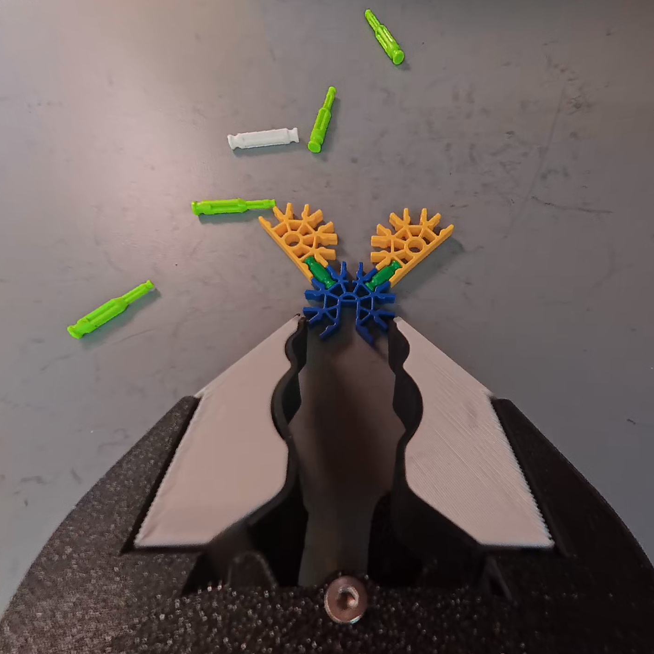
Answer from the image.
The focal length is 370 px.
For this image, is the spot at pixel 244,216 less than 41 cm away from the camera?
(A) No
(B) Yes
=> B
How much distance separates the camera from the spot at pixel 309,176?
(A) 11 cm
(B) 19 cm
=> B
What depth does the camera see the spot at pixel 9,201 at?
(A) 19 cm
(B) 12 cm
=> A
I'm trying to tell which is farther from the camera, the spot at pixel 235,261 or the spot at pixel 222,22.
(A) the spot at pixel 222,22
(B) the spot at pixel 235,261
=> A
